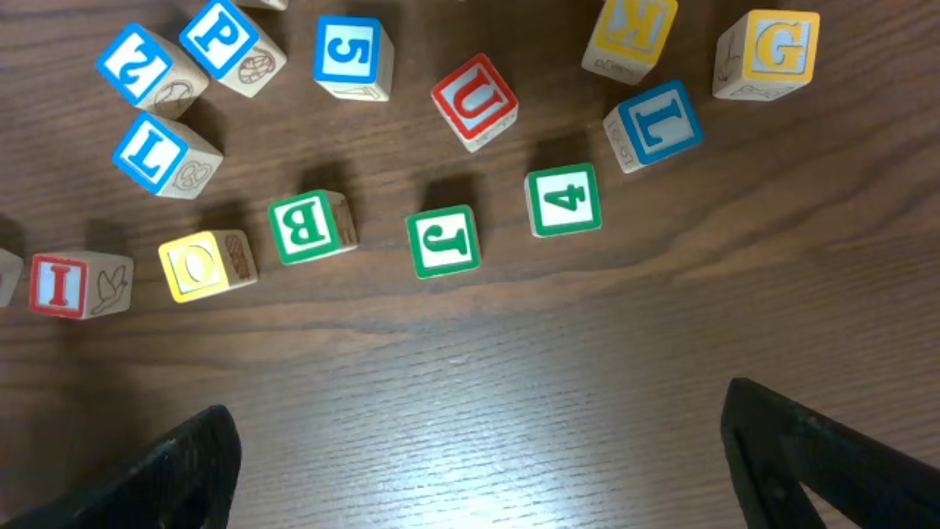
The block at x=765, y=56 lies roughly 8.3 in from the fingertips.
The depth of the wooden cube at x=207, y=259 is 9.0 in.
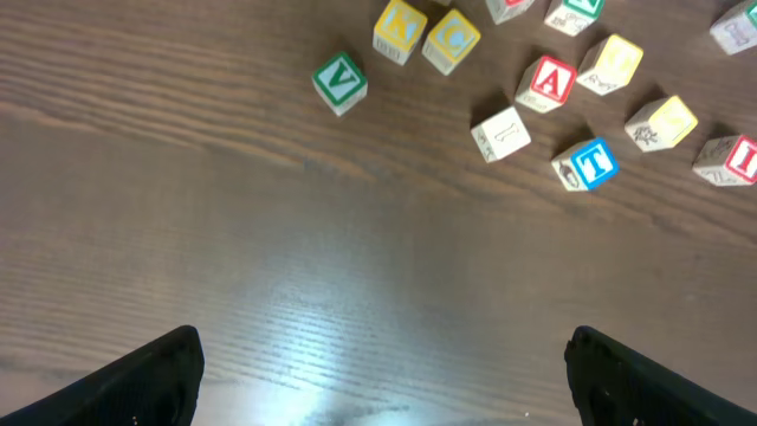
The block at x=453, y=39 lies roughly 9.9 in from the fingertips.
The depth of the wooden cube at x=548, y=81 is 11.3 in.
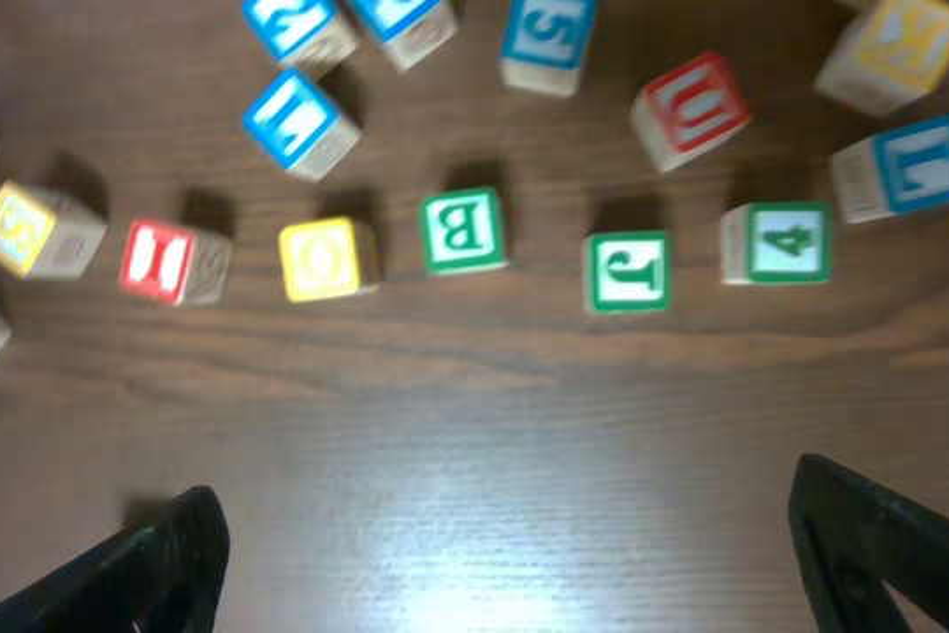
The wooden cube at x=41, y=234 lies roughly 10.0 in from the fingertips.
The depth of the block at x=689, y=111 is 8.3 in.
